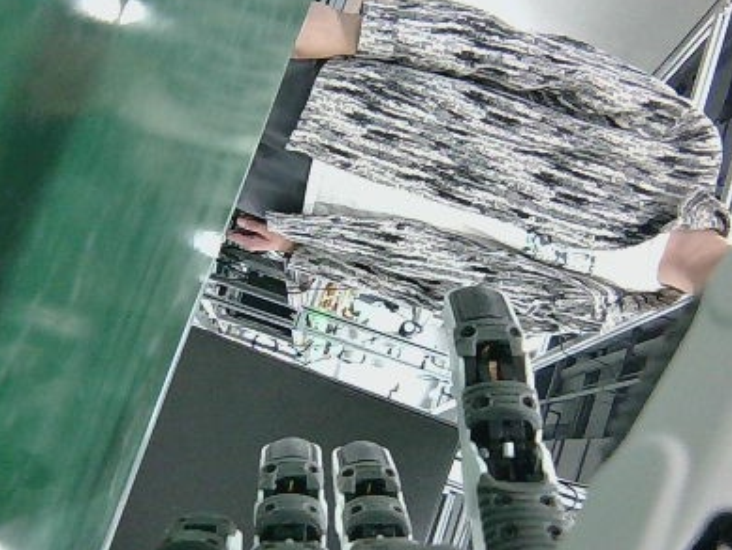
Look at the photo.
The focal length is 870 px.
Of the pair the spot at pixel (155, 81) and the spot at pixel (640, 469), the one farther out is the spot at pixel (155, 81).
Out of the spot at pixel (616, 522) and the spot at pixel (249, 428), closest to the camera is the spot at pixel (616, 522).
The distance between the camera and the spot at pixel (151, 381) comes out to 10.6 inches.
Measured in 3D, the distance from the spot at pixel (640, 469) to the spot at pixel (155, 81) is 3.5 inches.
Along the camera's viewing axis, the spot at pixel (140, 266) is 6.8 inches out.
The real-world distance between the spot at pixel (140, 266) and the spot at pixel (616, 522) is approximately 4.8 inches.
A straight line from the spot at pixel (249, 428) to the spot at pixel (151, 381) would be 10.7 inches long.
The range from the camera to the spot at pixel (315, 477) is 9.0 inches.
